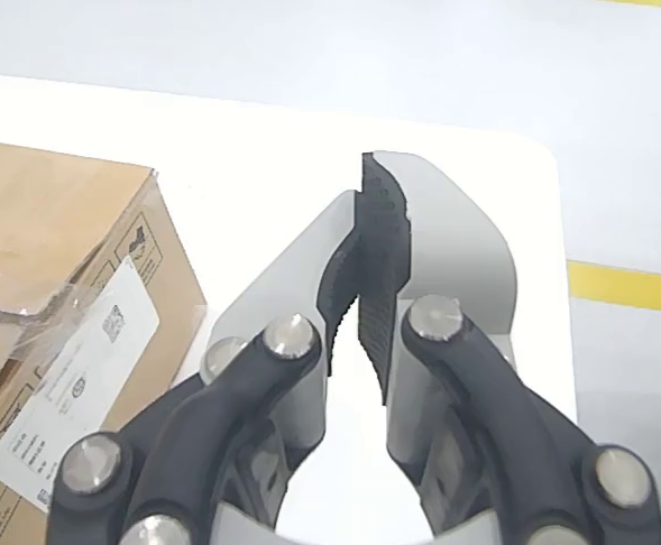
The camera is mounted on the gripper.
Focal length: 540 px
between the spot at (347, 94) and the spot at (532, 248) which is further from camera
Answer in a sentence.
I'd go with the spot at (347, 94).
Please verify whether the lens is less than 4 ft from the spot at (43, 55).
No
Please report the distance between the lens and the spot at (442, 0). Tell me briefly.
5.3 ft, roughly.
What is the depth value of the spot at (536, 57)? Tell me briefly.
Roughly 4.7 ft from the viewpoint.
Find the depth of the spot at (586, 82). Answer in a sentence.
I'd estimate 4.5 ft.
